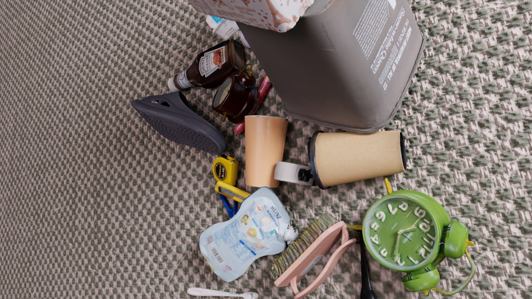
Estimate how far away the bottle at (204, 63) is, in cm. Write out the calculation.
Edges: (171, 91), (244, 47)
Actual span across the view ≈ 18.1 cm
Apparent span = √((244 − 171)² + (91 − 47)²) = 85 px
Focal length ≈ 380 px
Depth = focal length × actual span / apparent span = 380 × 18.1 / 85 = 80.9 cm
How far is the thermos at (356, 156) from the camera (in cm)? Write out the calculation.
Edges: (309, 159), (405, 150)
Actual span across the view ≈ 14.4 cm
Apparent span = √((405 − 309)² + (159 − 150)²) = 96 px
Depth = focal length × actual span / apparent span = 380 × 14.4 / 96 = 57.0 cm
